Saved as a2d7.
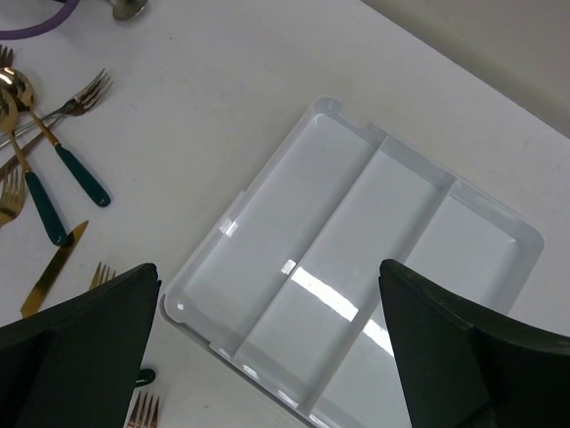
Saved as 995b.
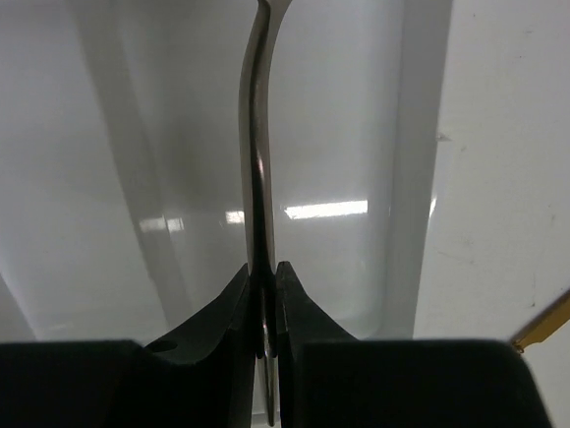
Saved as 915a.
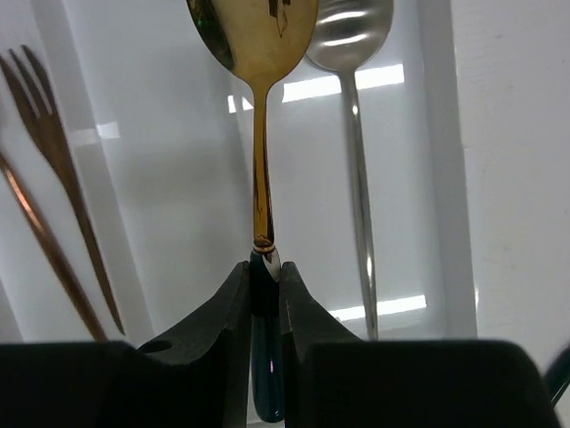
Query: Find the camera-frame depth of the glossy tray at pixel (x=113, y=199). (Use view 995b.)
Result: 16.1 cm
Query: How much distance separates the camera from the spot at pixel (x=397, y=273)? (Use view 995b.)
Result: 18.6 cm
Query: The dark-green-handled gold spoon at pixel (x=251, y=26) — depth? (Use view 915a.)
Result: 12.1 cm
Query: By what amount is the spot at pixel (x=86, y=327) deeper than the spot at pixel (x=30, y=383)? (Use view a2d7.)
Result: 2.1 cm
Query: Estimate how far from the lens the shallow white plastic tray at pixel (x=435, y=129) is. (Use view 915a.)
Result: 21.0 cm
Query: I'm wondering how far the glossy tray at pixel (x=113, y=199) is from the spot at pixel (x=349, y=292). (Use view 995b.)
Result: 12.0 cm
